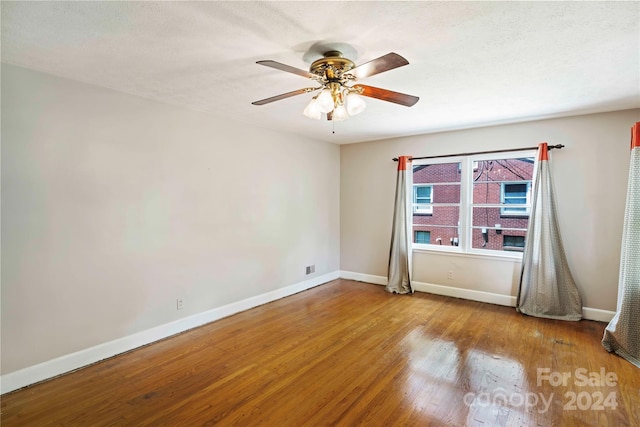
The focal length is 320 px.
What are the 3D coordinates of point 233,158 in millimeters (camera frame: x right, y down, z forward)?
(-1086, -691, 3994)

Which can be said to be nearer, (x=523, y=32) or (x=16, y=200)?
(x=523, y=32)

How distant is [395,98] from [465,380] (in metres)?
2.26

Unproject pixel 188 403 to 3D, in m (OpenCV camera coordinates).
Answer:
(-0.94, 1.35, 2.27)

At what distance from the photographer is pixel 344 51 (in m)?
2.11

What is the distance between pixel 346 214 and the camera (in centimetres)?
579

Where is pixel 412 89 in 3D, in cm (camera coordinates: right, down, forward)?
(84, -112, 288)

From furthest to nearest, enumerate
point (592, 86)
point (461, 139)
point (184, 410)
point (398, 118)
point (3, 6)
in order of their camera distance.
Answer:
point (461, 139) → point (398, 118) → point (592, 86) → point (184, 410) → point (3, 6)

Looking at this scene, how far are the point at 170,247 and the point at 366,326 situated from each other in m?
2.33

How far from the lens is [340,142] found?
555 centimetres

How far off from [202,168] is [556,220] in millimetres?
4273

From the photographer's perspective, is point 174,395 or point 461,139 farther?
point 461,139

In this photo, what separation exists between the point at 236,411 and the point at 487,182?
4290mm

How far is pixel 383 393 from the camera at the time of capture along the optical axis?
2.37 metres

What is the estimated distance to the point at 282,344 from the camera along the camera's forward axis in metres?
3.19

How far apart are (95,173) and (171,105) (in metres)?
1.04

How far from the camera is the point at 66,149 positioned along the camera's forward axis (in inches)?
104

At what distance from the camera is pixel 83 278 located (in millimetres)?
2771

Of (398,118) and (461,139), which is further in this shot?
(461,139)

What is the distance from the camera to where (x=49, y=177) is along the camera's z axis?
257cm

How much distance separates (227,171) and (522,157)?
3.84m

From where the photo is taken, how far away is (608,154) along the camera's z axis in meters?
3.64

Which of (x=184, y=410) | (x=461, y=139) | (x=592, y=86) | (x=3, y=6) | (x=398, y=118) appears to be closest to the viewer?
(x=3, y=6)
